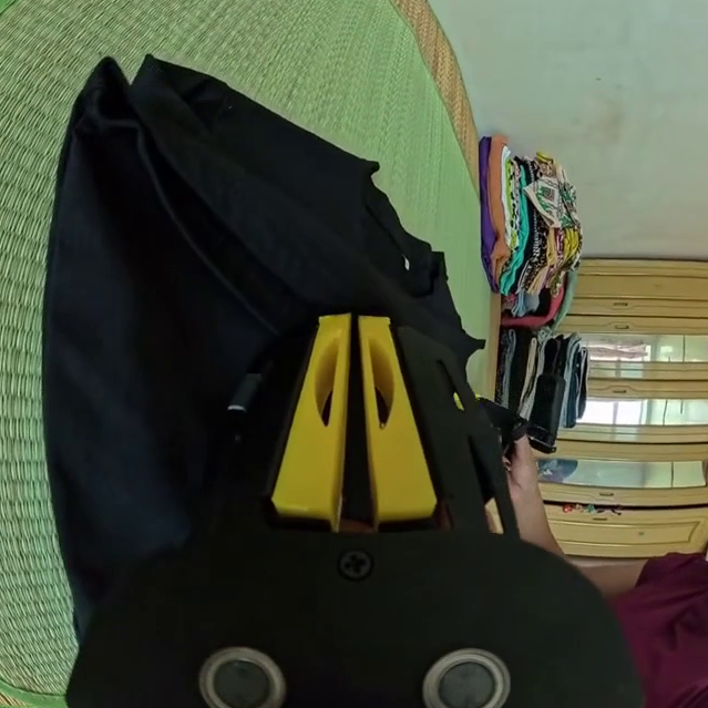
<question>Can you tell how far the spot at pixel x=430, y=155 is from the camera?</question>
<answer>56.3 cm</answer>
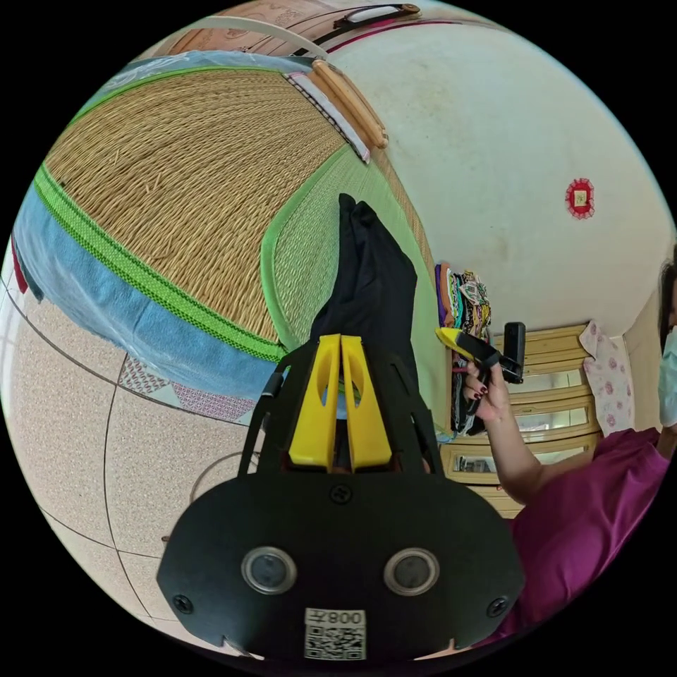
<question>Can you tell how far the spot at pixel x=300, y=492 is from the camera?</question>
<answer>4.7 cm</answer>
